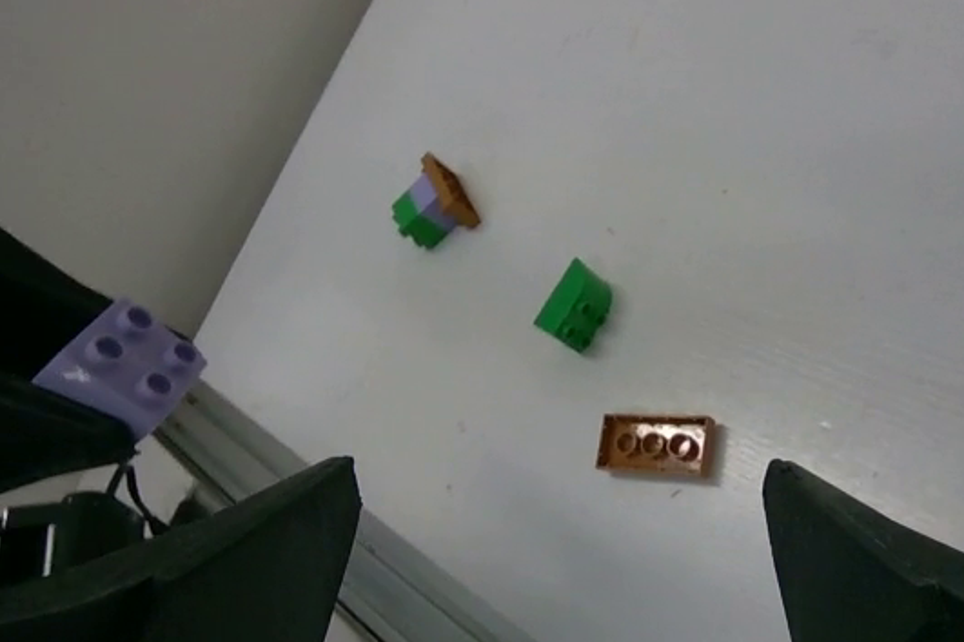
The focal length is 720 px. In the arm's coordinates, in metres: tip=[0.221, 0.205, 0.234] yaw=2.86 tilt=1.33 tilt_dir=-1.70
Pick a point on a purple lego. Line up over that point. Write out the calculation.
Purple lego: at (127, 367)
Where the gripper would land: (839, 591)
Error right in the picture ~ -0.131 m
Error up in the picture ~ 0.044 m
Picture right, in the arm's axes = (cos(yaw), sin(yaw)) = (cos(2.86), sin(2.86)) = (-0.961, 0.278)
Picture up, in the arm's axes = (-sin(yaw), cos(yaw)) = (-0.278, -0.961)
Move = error right * picture right + error up * picture up = -0.131 * (-0.961, 0.278) + 0.044 * (-0.278, -0.961) = (0.114, -0.079) m
Target = tip + move = (0.221, 0.205) + (0.114, -0.079) = (0.335, 0.126) m
Length of the move = sqrt(0.114**2 + (-0.079)**2) = 0.139 m
Lined up before moving (within 0.02 m)? 0.139 >= 0.02, so no
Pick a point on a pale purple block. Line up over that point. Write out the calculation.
Pale purple block: at (422, 194)
Where the gripper would land: (839, 591)
Error right in the picture ~ -0.249 m
Error up in the picture ~ 0.295 m
Picture right, in the arm's axes = (cos(yaw), sin(yaw)) = (cos(2.86), sin(2.86)) = (-0.961, 0.278)
Picture up, in the arm's axes = (-sin(yaw), cos(yaw)) = (-0.278, -0.961)
Move = error right * picture right + error up * picture up = -0.249 * (-0.961, 0.278) + 0.295 * (-0.278, -0.961) = (0.157, -0.353) m
Target = tip + move = (0.221, 0.205) + (0.157, -0.353) = (0.378, -0.148) m
Length of the move = sqrt(0.157**2 + (-0.353)**2) = 0.386 m
Lined up before moving (within 0.02 m)? 0.386 >= 0.02, so no
